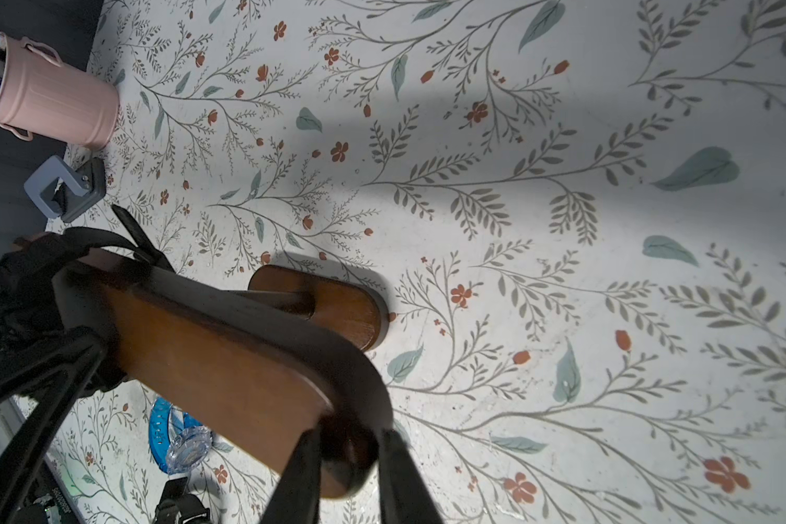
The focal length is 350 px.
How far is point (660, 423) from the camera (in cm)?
17.6
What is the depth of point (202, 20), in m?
0.398
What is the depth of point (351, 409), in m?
0.090
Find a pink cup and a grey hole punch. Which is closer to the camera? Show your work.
Pink cup: at (55, 102), depth ≈ 41.7 cm
Grey hole punch: at (66, 202), depth ≈ 49.7 cm
Compare the depths: 41.7 < 49.7
Answer: pink cup
